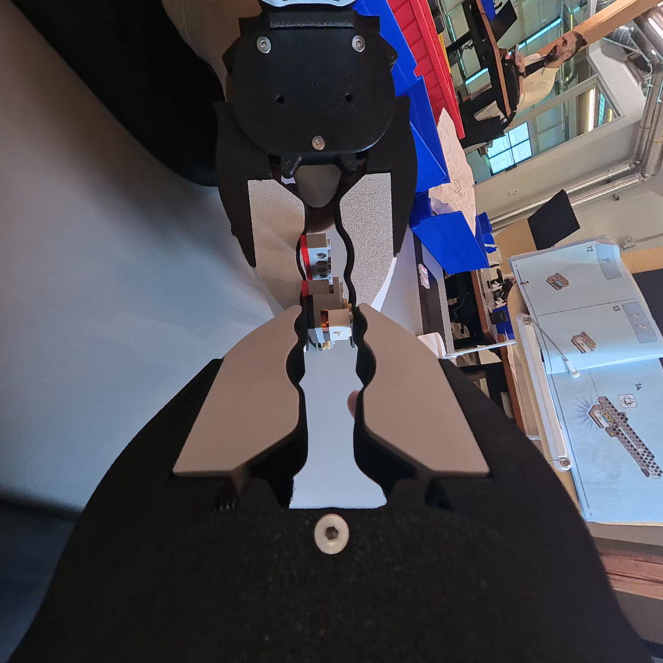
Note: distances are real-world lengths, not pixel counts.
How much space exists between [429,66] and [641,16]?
4808 mm

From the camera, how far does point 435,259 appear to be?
28.72 inches

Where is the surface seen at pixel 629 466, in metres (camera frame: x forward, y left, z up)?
(0.363, -0.366, -0.166)

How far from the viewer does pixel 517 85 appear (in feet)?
8.369

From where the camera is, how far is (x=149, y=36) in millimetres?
180

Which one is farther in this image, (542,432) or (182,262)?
(542,432)

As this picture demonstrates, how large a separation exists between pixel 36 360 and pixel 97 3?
0.194 meters

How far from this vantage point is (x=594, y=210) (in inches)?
163.35

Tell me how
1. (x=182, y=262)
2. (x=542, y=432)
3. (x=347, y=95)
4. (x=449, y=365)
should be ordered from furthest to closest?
(x=542, y=432) > (x=182, y=262) > (x=347, y=95) > (x=449, y=365)

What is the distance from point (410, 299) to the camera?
52.2 cm

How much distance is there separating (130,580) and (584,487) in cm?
50.4

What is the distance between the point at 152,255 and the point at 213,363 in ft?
0.384

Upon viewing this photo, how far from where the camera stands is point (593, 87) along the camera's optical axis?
170.31 inches

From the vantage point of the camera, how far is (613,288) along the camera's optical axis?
1.294 ft

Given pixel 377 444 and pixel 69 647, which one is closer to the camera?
pixel 69 647

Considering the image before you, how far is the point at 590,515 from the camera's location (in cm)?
36.5

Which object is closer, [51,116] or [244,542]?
[244,542]

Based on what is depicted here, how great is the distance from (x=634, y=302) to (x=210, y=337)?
0.512 metres

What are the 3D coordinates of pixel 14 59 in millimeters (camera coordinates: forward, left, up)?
(139, 152, 130)

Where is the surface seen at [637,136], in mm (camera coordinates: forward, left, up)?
(3725, -3904, 2491)

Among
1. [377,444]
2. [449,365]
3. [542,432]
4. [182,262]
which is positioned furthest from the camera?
[542,432]

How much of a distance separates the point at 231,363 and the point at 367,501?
0.258 metres

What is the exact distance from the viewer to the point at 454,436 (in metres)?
0.070
